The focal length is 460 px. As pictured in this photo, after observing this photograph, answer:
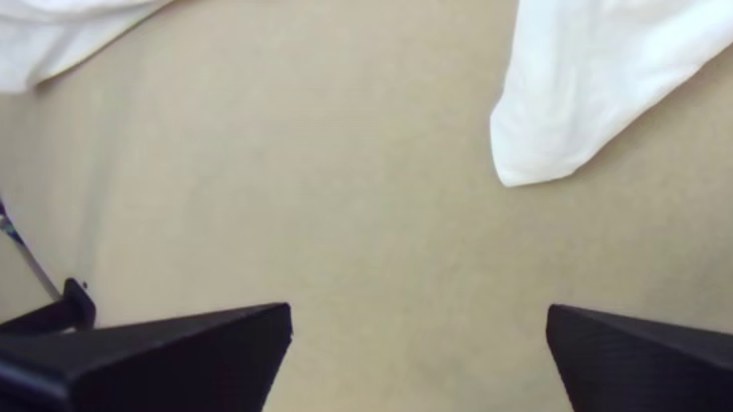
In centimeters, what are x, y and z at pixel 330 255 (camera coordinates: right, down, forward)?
(-2.1, 2.9, 26.6)

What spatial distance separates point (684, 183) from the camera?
0.630ft

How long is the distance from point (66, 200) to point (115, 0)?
0.185m

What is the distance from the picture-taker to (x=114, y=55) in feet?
1.005

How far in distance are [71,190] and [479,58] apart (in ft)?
1.151

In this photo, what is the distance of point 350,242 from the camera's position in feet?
0.852

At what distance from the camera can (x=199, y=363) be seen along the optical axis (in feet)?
0.236

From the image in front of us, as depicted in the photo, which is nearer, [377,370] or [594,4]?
[594,4]

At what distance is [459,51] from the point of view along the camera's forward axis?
0.729ft

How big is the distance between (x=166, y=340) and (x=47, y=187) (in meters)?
0.408

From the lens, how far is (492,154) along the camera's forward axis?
225mm

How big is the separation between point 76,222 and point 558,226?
0.380 metres

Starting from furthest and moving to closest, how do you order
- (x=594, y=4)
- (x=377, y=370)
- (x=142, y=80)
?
(x=142, y=80), (x=377, y=370), (x=594, y=4)

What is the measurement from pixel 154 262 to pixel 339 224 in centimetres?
16.0

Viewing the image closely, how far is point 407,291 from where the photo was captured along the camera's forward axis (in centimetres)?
25.3

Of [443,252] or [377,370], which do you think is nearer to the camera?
[443,252]

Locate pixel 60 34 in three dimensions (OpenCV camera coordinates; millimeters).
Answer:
(-286, -153, 330)

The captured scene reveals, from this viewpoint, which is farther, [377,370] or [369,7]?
[377,370]

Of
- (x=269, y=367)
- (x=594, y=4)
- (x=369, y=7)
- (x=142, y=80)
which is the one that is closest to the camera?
(x=269, y=367)

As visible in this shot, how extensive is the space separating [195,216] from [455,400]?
20.5cm

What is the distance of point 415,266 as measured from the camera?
249mm

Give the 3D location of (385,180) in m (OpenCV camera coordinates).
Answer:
(0.010, -0.014, 0.247)

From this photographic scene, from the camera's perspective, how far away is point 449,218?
238mm
